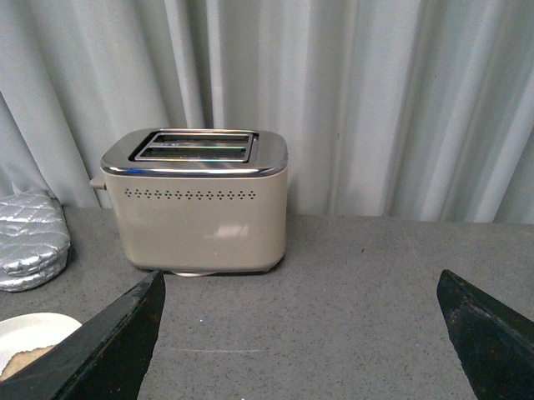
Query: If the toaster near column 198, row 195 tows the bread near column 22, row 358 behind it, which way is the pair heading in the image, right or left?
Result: Right.
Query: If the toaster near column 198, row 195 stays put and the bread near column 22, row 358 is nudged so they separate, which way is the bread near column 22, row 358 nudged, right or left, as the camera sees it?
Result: Left.
